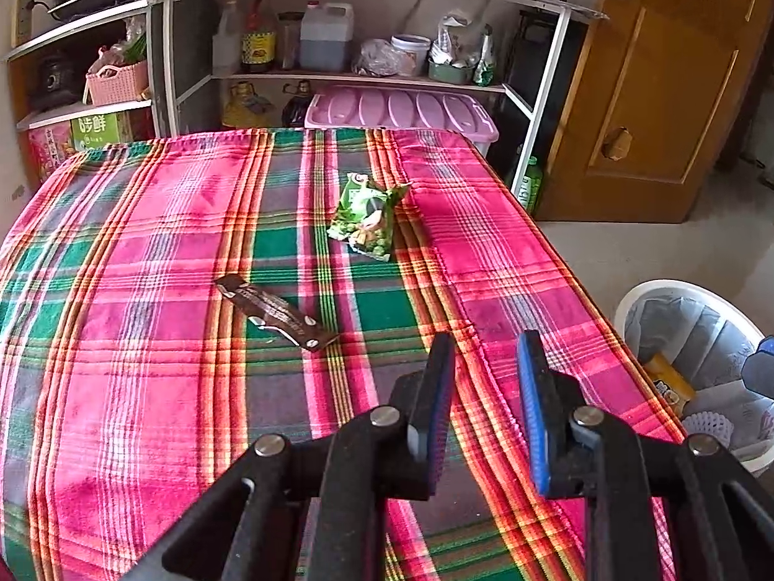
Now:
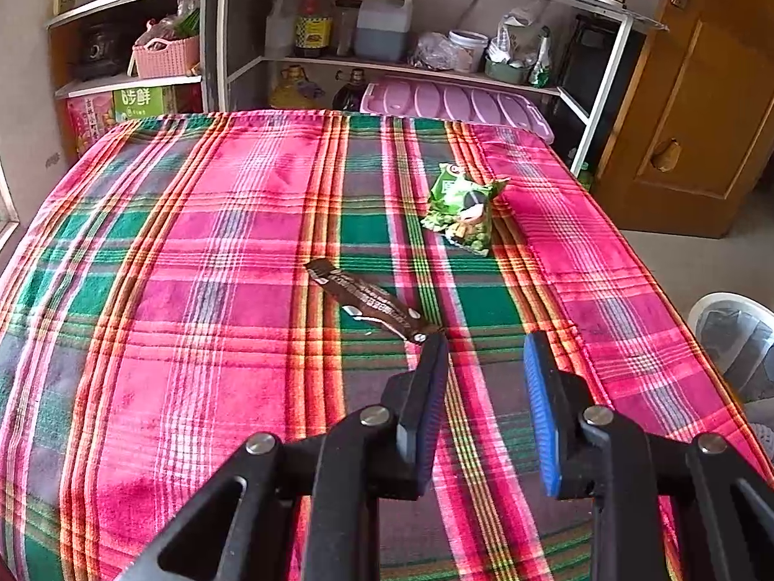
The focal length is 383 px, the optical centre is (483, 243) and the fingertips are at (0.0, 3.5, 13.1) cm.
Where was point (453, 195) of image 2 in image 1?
[359, 203]
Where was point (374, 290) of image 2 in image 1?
[275, 300]
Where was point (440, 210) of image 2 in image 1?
[344, 218]
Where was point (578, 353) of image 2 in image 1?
[474, 353]
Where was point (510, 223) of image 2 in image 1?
[416, 226]
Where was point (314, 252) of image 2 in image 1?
[228, 268]
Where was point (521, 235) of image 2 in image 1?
[426, 237]
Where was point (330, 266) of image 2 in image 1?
[240, 280]
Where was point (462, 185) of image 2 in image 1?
[365, 193]
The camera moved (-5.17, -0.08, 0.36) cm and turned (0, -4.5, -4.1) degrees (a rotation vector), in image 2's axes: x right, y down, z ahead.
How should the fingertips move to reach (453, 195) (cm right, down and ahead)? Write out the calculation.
Same point in image 1: (359, 203)
Lens distortion: too large to triangulate
Depth ≈ 30.1 cm
Right of the camera = (x - centre x) * depth / focal length = (453 - 483) * 30.1 / 383 = -2.4 cm
Down from the camera = (y - centre y) * depth / focal length = (195 - 243) * 30.1 / 383 = -3.8 cm
Offset = (right, down, depth) - fingertips = (-2.4, -3.8, 30.1) - (0.0, 3.5, 13.1) = (-2.4, -7.3, 17.0) cm
Would the fingertips close on that exact spot? no
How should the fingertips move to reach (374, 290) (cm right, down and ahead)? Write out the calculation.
Same point in image 1: (275, 300)
Lens distortion: too large to triangulate
Depth ≈ 22.0 cm
Right of the camera ≈ -6.5 cm
Down from the camera ≈ 2.7 cm
Offset = (right, down, depth) - fingertips = (-6.5, 2.7, 22.0) - (0.0, 3.5, 13.1) = (-6.5, -0.8, 8.9) cm
Would the fingertips close on that exact spot? no
